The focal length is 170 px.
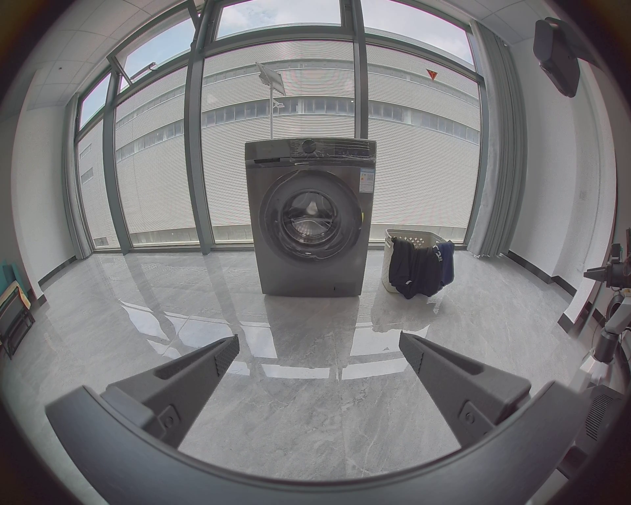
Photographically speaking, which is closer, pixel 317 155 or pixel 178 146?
pixel 317 155

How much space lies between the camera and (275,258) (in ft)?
2.909

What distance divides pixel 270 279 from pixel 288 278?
10.4 cm

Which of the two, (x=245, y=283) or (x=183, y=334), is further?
(x=245, y=283)

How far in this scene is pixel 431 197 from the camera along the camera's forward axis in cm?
149.9

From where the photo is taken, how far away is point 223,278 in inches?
46.55

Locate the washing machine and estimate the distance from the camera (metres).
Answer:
[309, 217], 0.831 metres

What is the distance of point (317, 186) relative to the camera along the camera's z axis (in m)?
0.733

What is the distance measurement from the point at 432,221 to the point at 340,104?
1466 mm

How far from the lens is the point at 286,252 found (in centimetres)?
87.0

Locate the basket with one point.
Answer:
(414, 240)

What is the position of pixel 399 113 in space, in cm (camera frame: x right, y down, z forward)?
(75.9, -124.4, 116.7)

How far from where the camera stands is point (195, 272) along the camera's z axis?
124.6 centimetres

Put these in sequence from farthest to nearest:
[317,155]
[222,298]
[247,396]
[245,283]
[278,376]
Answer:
[245,283]
[222,298]
[317,155]
[278,376]
[247,396]

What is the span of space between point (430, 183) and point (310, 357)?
5.949 ft

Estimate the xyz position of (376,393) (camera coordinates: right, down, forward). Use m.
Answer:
(0.220, 0.506, 0.486)

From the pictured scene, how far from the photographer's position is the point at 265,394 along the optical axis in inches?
19.23

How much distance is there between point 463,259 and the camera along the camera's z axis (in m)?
1.420

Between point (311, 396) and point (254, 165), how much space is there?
95.2 centimetres
